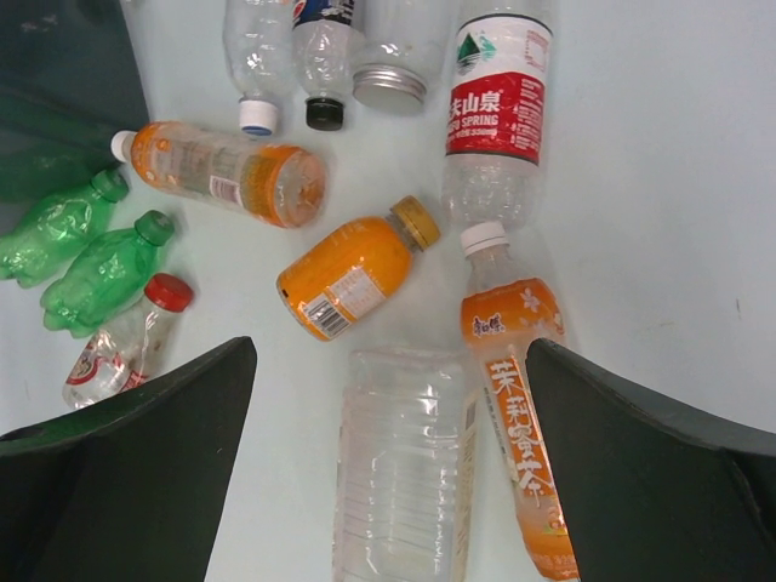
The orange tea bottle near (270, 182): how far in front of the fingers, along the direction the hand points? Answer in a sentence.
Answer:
Depth-wise, along the approach, the orange tea bottle near (270, 182) lies in front of the fingers by 204 mm.
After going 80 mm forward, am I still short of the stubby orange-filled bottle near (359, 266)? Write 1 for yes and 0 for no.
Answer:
1
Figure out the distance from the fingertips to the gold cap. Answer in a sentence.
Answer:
The distance separating the gold cap from the fingertips is 196 mm.
